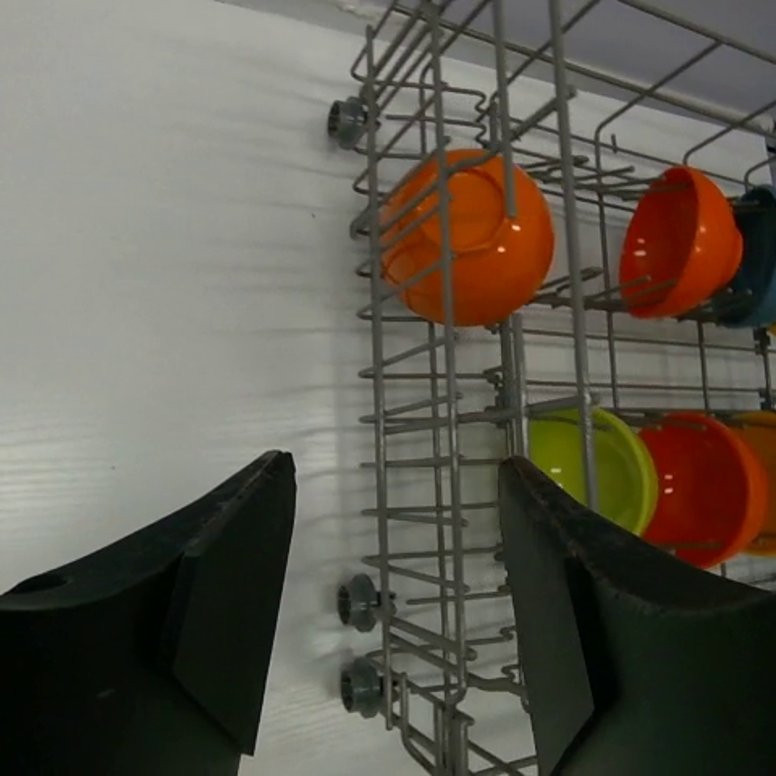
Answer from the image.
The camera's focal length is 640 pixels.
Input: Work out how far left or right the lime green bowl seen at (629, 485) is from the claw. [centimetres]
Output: Right by 13.6 centimeters
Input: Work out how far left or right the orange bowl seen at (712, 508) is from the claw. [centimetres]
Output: Right by 20.2 centimeters
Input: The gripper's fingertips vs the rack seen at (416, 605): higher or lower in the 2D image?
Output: Higher
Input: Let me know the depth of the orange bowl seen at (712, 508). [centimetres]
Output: 42.6 centimeters
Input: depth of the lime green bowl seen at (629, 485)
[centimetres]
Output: 39.7 centimeters
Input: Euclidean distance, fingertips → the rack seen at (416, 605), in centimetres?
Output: 29.8 centimeters
